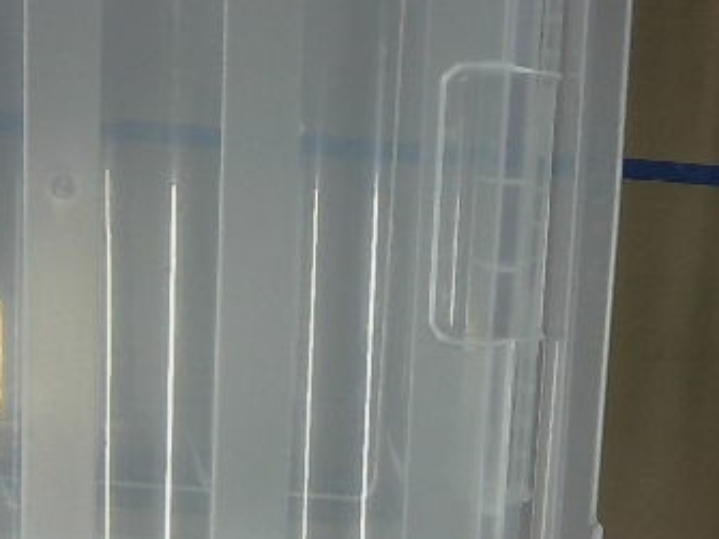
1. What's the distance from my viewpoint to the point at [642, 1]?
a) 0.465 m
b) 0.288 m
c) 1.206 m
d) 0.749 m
a
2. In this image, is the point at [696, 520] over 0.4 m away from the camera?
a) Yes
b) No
a
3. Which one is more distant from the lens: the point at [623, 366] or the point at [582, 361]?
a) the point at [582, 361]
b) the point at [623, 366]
b
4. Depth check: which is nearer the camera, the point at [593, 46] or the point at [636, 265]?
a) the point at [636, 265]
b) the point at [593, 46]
b
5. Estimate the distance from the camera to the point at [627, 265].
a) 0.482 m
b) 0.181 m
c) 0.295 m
a
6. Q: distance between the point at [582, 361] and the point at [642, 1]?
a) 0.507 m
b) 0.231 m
b
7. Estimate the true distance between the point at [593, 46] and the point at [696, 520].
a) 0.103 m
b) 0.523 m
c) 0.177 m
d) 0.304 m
d
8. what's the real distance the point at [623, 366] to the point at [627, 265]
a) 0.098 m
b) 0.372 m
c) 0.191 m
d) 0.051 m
d
